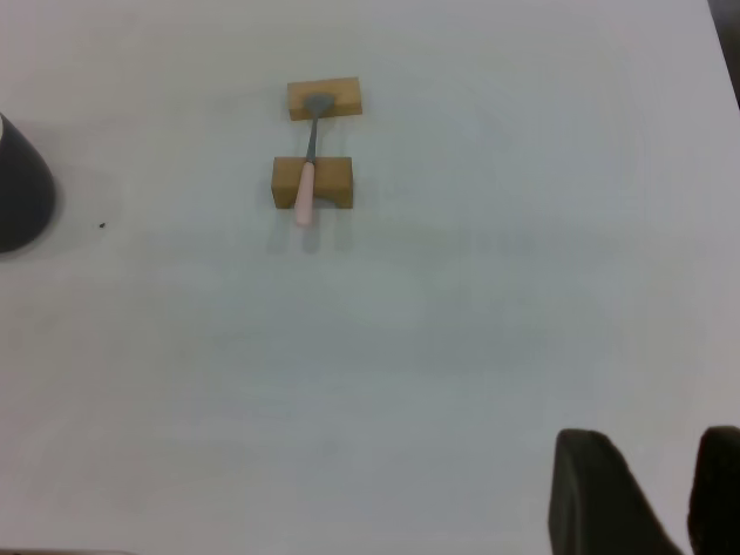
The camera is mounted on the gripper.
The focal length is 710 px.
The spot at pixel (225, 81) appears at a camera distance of 63.1 cm.
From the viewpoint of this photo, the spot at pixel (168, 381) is 49.3 cm away.
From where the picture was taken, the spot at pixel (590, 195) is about 57.4 cm away.
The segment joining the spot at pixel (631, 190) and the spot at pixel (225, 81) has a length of 35.5 cm.
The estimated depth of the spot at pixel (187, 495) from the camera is 45.6 cm.
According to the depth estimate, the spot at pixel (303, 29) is 66.3 cm from the camera.
